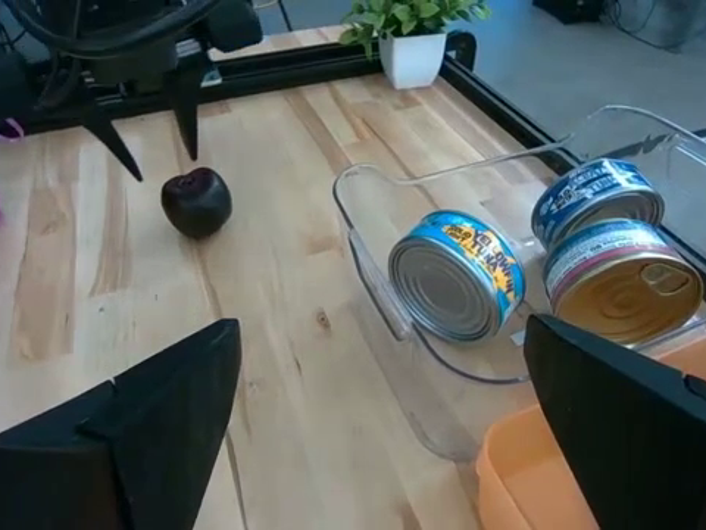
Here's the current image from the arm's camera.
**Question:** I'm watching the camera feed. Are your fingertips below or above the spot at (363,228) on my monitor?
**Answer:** below

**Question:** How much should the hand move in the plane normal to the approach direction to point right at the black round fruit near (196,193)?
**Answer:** 13.3 cm left, 2.7 cm down

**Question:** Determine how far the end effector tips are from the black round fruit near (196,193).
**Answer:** 31.0 cm

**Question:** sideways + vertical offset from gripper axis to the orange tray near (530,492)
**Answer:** 8.9 cm right, 15.5 cm down

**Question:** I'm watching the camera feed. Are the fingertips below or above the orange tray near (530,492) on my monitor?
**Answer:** above

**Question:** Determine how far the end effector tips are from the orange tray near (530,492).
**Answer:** 20.7 cm

